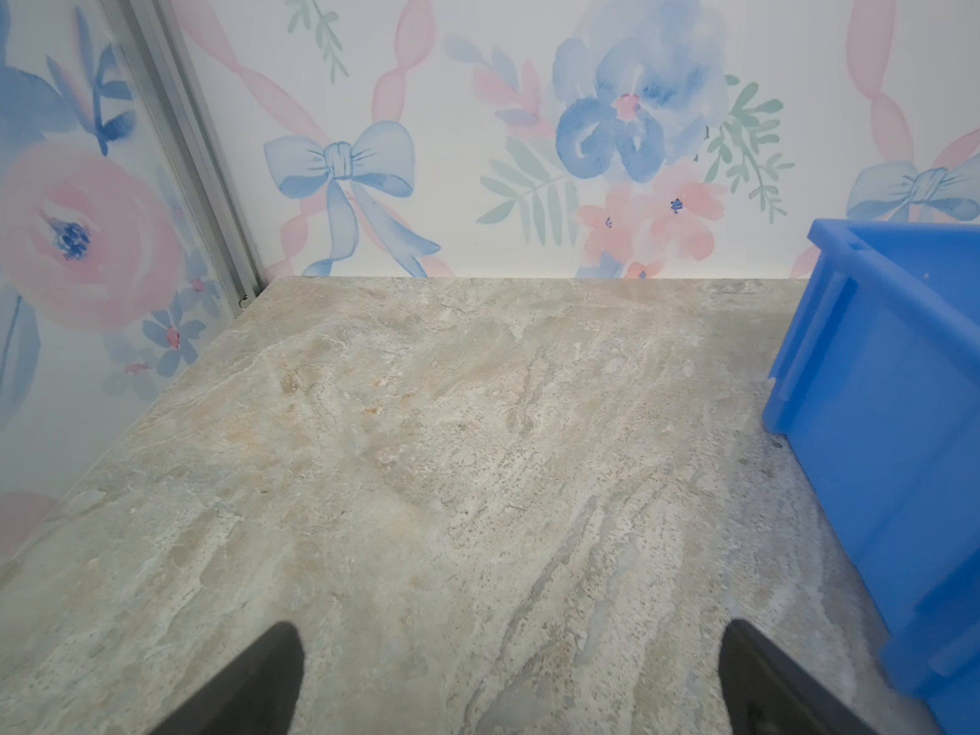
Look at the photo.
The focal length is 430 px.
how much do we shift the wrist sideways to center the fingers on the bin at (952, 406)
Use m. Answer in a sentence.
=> The off-center distance of the bin from the gripper centerline is 0.151 m to the right.
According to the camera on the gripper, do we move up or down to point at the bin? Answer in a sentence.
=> For the jaws to point directly at the bin, the camera frame direction is up.
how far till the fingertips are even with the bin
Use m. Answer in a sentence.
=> Measured along the approach axis, the fingertips are short of the bin by 0.066 m.
